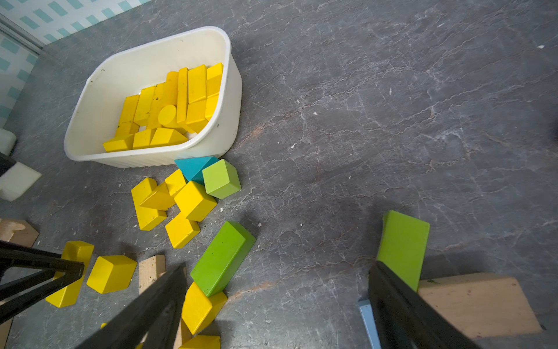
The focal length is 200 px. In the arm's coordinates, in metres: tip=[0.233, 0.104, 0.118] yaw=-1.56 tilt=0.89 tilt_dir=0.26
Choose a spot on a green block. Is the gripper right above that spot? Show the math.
Green block: pixel (403, 244)
Going straight down, the gripper lands at: (307, 268)
Offset right in the picture ≈ 0.080 m
Offset up in the picture ≈ 0.018 m
Picture right, in the arm's axes = (cos(yaw), sin(yaw)) = (cos(-1.56), sin(-1.56)) = (0.011, -1.000)
Picture up, in the arm's axes = (-sin(yaw), cos(yaw)) = (1.000, 0.011)
Move = offset right * picture right + offset up * picture up = 0.080 * (0.011, -1.000) + 0.018 * (1.000, 0.011) = (0.019, -0.080) m
Goal = tip + move = (0.233, 0.104) + (0.019, -0.080) = (0.252, 0.024) m
Distance to move = sqrt(0.019^2 + (-0.080)^2) = 0.082 m
Lined up (within 0.02 m)? 0.082 >= 0.02, so no
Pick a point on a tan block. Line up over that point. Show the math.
Tan block: pixel (477, 304)
Going straight down, the gripper lands at: (307, 268)
Offset right in the picture ≈ 0.116 m
Offset up in the picture ≈ -0.017 m
Picture right, in the arm's axes = (cos(yaw), sin(yaw)) = (cos(-1.56), sin(-1.56)) = (0.011, -1.000)
Picture up, in the arm's axes = (-sin(yaw), cos(yaw)) = (1.000, 0.011)
Move = offset right * picture right + offset up * picture up = 0.116 * (0.011, -1.000) + (-0.017) * (1.000, 0.011) = (-0.016, -0.116) m
Goal = tip + move = (0.233, 0.104) + (-0.016, -0.116) = (0.217, -0.012) m
Distance to move = sqrt((-0.016)^2 + (-0.116)^2) = 0.117 m
Lined up to begin with (within 0.02 m)? 0.117 >= 0.02, so no
